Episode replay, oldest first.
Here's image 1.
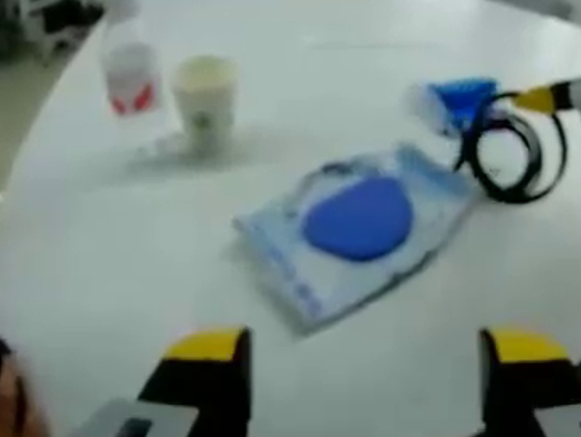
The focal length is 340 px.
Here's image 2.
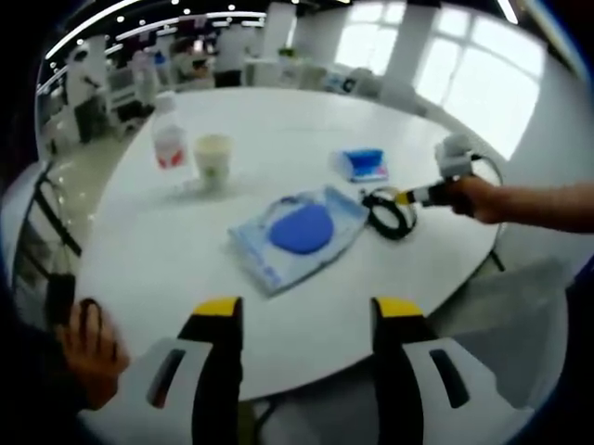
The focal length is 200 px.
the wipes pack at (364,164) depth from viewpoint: 17.0 inches
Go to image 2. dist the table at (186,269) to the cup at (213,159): 6.4 inches
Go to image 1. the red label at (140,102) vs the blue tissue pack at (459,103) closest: The red label
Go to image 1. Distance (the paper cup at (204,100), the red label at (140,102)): 2.4 inches
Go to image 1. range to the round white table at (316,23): 22.9 inches
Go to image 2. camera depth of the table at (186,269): 8.4 inches
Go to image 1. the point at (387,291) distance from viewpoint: 9.8 inches
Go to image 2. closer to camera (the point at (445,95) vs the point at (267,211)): The point at (267,211)
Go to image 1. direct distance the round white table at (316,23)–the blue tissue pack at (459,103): 13.7 inches
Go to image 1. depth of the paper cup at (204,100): 11.2 inches
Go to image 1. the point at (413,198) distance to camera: 12.0 inches
